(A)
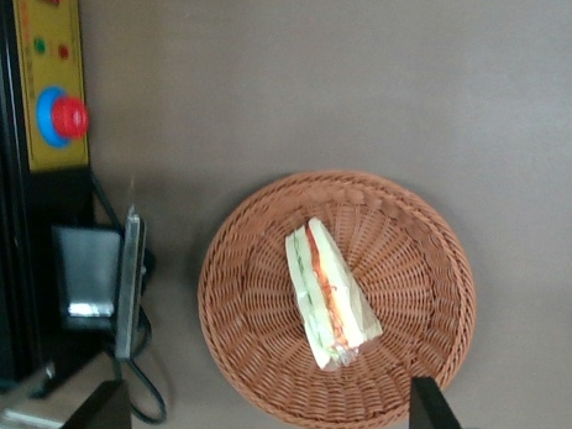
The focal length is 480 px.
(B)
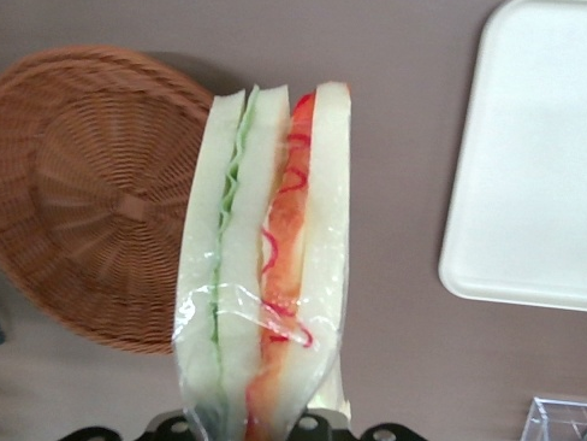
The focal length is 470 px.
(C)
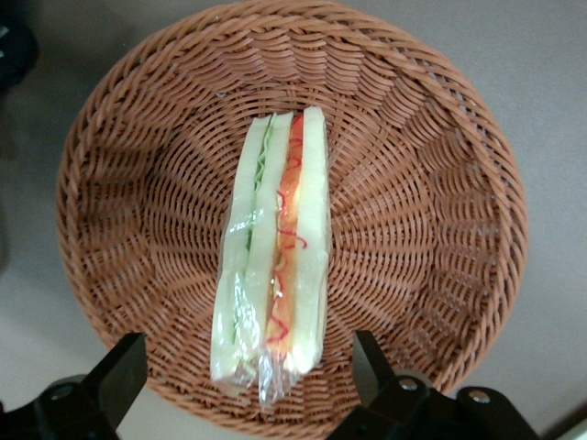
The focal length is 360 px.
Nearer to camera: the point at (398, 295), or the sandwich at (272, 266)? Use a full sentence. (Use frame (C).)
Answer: The point at (398, 295) and the sandwich at (272, 266) differ in depth, and the closer of them is the sandwich at (272, 266).
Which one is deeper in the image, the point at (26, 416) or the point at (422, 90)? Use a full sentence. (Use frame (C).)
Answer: Of the two, the point at (422, 90) and the point at (26, 416), the farther is the point at (422, 90).
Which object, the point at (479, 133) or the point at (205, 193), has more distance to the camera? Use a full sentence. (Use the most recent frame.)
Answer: Between the point at (479, 133) and the point at (205, 193), the greater distance from the camera belongs to the point at (205, 193).
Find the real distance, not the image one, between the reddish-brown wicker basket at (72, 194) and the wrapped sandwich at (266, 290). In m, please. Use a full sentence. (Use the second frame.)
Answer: The vector from the reddish-brown wicker basket at (72, 194) to the wrapped sandwich at (266, 290) has a length of 0.406m.
